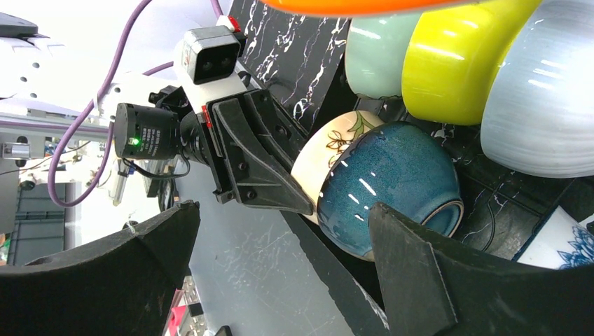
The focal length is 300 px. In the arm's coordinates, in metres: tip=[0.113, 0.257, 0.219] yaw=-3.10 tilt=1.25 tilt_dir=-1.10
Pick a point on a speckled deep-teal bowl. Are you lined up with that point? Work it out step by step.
Speckled deep-teal bowl: at (385, 185)
Going straight down, the gripper lands at: (462, 212)
Gap right in the image ≈ 0.000 m
Gap up in the image ≈ 0.016 m
Image right, in the arm's axes = (cos(yaw), sin(yaw)) = (cos(-3.10), sin(-3.10)) = (-0.999, -0.042)
Image up, in the arm's axes = (-sin(yaw), cos(yaw)) = (0.042, -0.999)
Move = gap right × image right + gap up × image up = 0.000 × (-0.999, -0.042) + 0.016 × (0.042, -0.999) = (0.001, -0.016) m
Goal = tip + move = (0.113, 0.257) + (0.001, -0.016) = (0.114, 0.241) m
Length of the move = √(0.001² + (-0.016)²) = 0.016 m
Lined up (within 0.02 m)? 0.016 < 0.02, so yes
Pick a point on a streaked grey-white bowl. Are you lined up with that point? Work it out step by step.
Streaked grey-white bowl: at (539, 118)
Going straight down, the gripper lands at: (462, 212)
Gap right in the image ≈ 0.088 m
Gap up in the image ≈ 0.039 m
Image right, in the arm's axes = (cos(yaw), sin(yaw)) = (cos(-3.10), sin(-3.10)) = (-0.999, -0.042)
Image up, in the arm's axes = (-sin(yaw), cos(yaw)) = (0.042, -0.999)
Move = gap right × image right + gap up × image up = 0.088 × (-0.999, -0.042) + 0.039 × (0.042, -0.999) = (-0.086, -0.043) m
Goal = tip + move = (0.113, 0.257) + (-0.086, -0.043) = (0.027, 0.214) m
Length of the move = √((-0.086)² + (-0.043)²) = 0.096 m
Lined up (within 0.02 m)? 0.096 ≥ 0.02, so no
